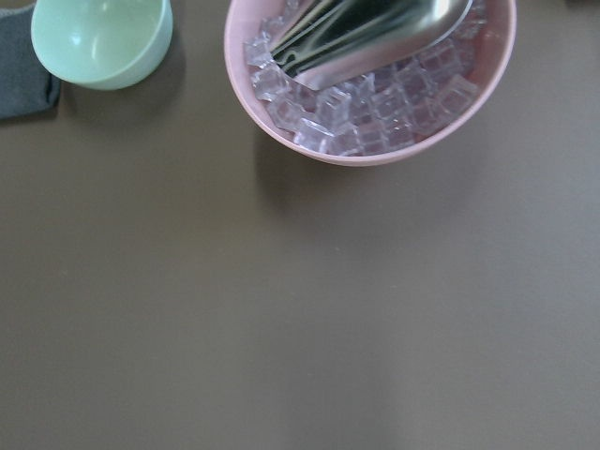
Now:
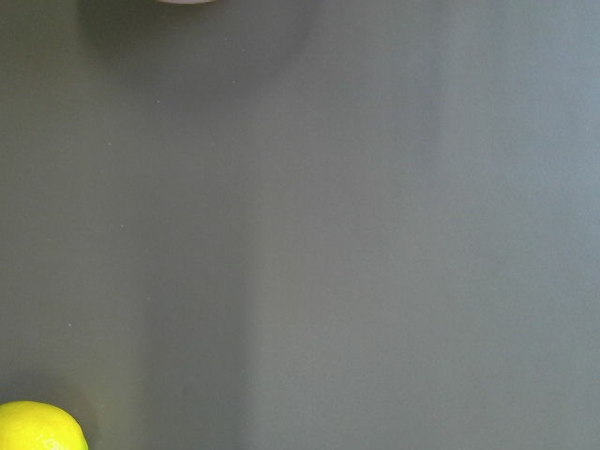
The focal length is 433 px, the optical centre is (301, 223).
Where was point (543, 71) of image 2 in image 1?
out of view
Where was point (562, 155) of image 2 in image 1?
out of view
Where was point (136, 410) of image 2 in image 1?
out of view
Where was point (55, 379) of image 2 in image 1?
out of view
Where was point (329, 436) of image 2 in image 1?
out of view
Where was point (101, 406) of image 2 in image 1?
out of view
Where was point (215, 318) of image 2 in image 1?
out of view
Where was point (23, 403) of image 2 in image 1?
out of view
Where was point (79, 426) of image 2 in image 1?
out of view
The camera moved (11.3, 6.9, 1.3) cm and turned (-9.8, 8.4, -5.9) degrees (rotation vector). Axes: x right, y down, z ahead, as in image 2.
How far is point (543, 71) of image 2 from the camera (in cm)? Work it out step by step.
Match in image 1: out of view, so can't triangulate
Depth ~ 34.6 cm
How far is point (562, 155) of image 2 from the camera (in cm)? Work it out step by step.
Match in image 1: out of view, so can't triangulate
Depth ~ 34.7 cm
